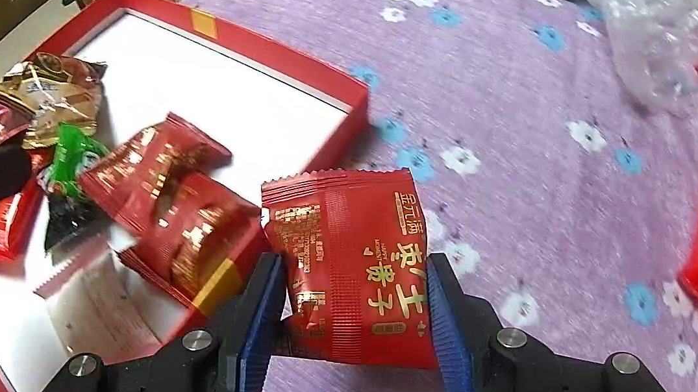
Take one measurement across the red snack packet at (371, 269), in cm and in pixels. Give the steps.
Actual size ≈ 3.9 cm
Edge pixels: (289, 277), (424, 265)
Apparent size = √((424 − 289)² + (277 − 265)²) = 136 px
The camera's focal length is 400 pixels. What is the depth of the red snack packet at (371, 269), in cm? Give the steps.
Depth = focal length × actual size ÷ apparent size = 400 × 3.9 ÷ 136 = 11.5 cm
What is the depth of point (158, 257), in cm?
15.5
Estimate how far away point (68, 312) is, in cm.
14.4
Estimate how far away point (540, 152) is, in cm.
21.1
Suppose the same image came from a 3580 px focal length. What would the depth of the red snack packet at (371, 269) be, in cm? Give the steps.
Depth = focal length × actual size ÷ apparent size = 3580 × 3.9 ÷ 136 = 102.7 cm
